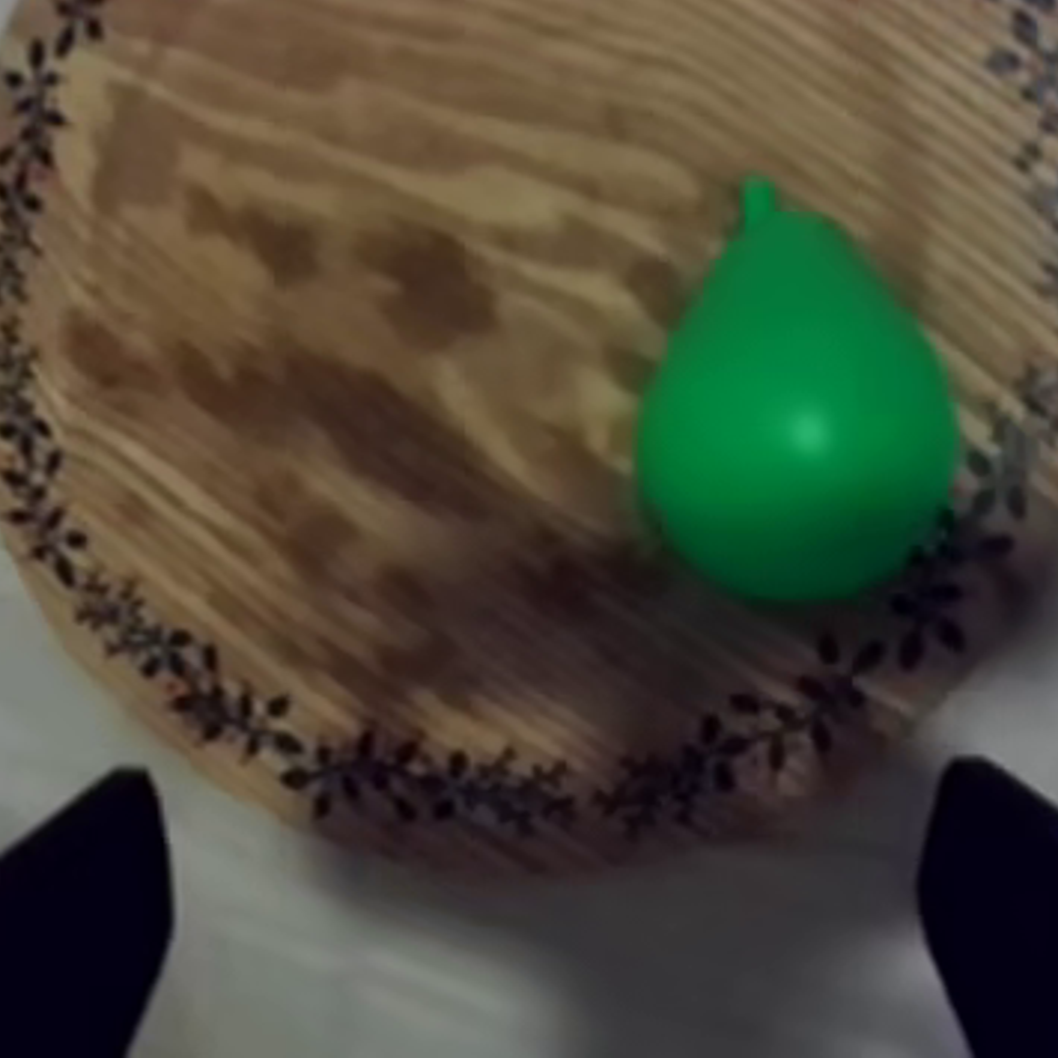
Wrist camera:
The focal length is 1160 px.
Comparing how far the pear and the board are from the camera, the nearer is the pear.
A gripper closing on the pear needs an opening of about 7 centimeters.
